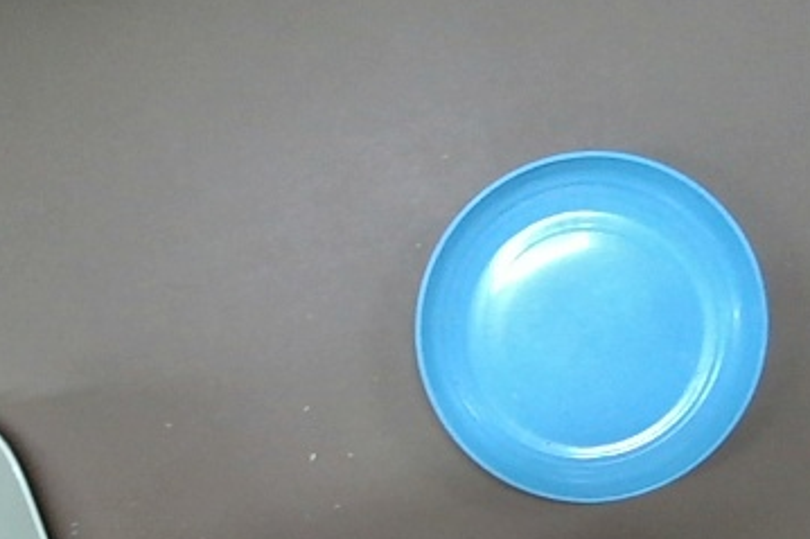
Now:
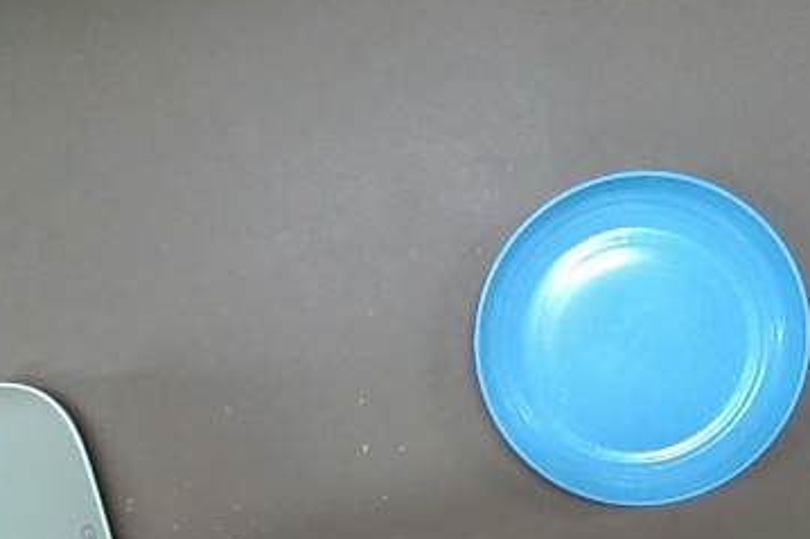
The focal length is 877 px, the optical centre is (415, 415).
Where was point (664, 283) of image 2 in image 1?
[612, 267]
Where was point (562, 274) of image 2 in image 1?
[505, 264]
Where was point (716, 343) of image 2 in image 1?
[670, 328]
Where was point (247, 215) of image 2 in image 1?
[175, 221]
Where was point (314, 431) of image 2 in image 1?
[259, 442]
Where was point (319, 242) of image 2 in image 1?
[252, 245]
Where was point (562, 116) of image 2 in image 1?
[497, 99]
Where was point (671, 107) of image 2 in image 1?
[609, 83]
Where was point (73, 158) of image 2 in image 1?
out of view
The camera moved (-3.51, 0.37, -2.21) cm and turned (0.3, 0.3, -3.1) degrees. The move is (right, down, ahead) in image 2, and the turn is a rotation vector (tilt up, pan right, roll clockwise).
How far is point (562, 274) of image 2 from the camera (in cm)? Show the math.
In image 1: (505, 264)
Lens distortion: small
With the camera's turn undone = (505, 264) rotated by (-0.3, -0.3, 3.1) degrees = (508, 274)
Parallax in x = 508 − 562 = -54 px
Pixels from centre = 508 − 415 = 93 px
Depth = (focal length × move right − pixels from centre × move ahead) / parallax = (877 × (-3.51) − 93 × (-2.21)) / (-54) = (-3078.27 − (-205.53)) / (-54) = -2872.74 / (-54) = 53.2 cm
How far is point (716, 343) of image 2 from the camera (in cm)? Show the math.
In image 1: (670, 328)
Lens distortion: small
With the camera's turn undone = (670, 328) rotated by (-0.3, -0.3, 3.1) degrees = (669, 347)
Parallax in x = 669 − 716 = -47 px
Pixels from centre = 669 − 415 = 254 px
Depth = (focal length × move right − pixels from centre × move ahead) / parallax = (877 × (-3.51) − 254 × (-2.21)) / (-47) = (-3078.27 − (-561.34)) / (-47) = -2516.93 / (-47) = 53.6 cm
